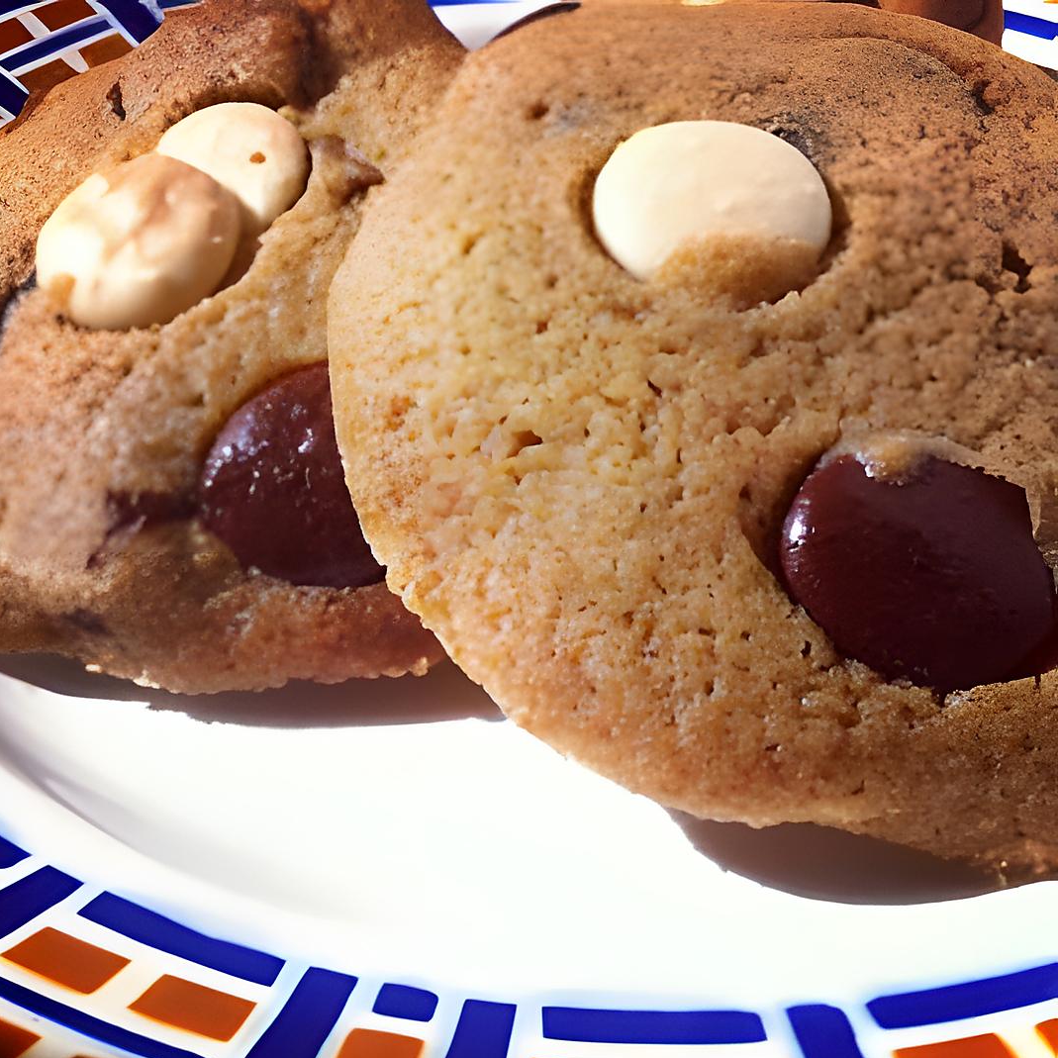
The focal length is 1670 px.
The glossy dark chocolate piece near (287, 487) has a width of 0.6 inches.
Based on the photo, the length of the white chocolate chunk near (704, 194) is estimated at 0.7 inches.
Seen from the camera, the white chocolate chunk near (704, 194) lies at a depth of 4.9 inches.
